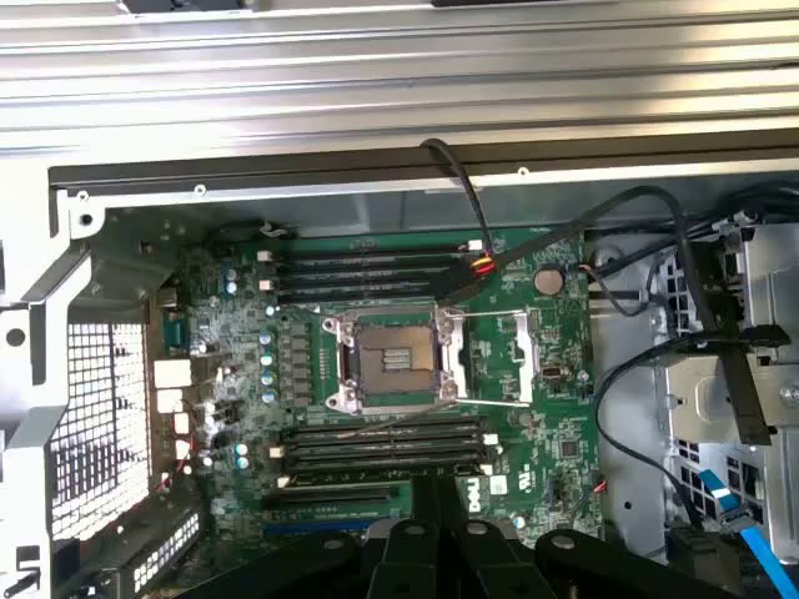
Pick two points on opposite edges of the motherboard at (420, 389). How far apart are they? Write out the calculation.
Real span ≈ 28.7 cm
Edge pixels: (192, 396), (591, 384)
Apparent span = √((591 - 192)² + (396 - 384)²) = 399 px
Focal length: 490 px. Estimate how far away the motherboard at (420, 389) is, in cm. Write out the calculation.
Distance from the camera = focal length · real span / apparent span = 490 · 28.7 / 399 = 35.2 cm
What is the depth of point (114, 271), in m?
0.245
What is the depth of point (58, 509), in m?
0.210
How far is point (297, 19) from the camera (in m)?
0.386
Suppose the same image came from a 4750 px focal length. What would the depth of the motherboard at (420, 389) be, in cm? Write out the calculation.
Distance from the camera = focal length · real span / apparent span = 4750 · 28.7 / 399 = 341.7 cm
